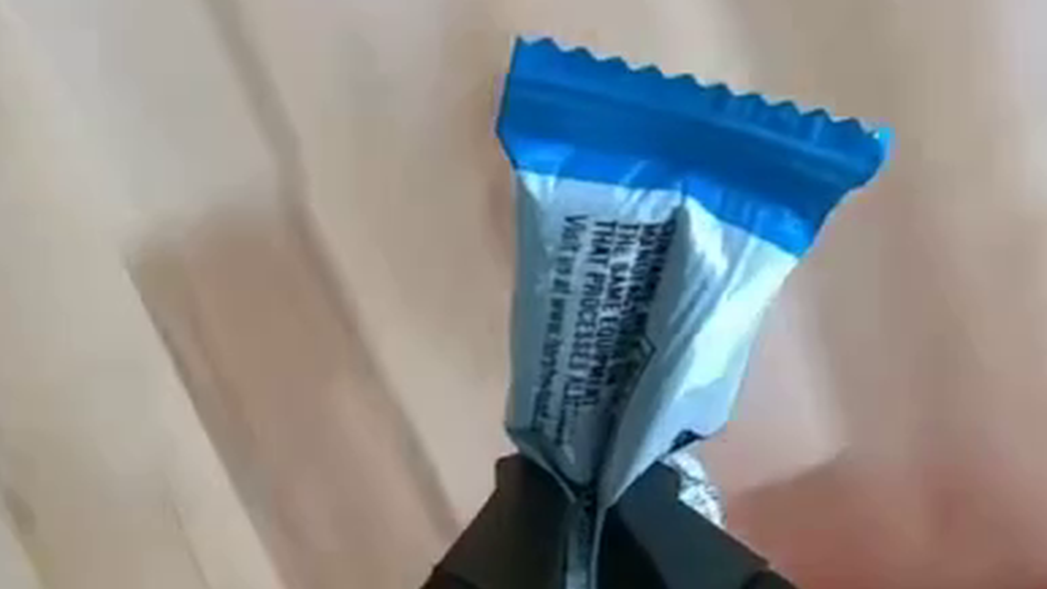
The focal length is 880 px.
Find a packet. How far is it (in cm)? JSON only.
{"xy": [684, 177], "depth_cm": 8.0}
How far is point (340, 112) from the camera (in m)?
0.173
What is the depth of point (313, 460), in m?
0.190
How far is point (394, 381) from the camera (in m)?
0.187
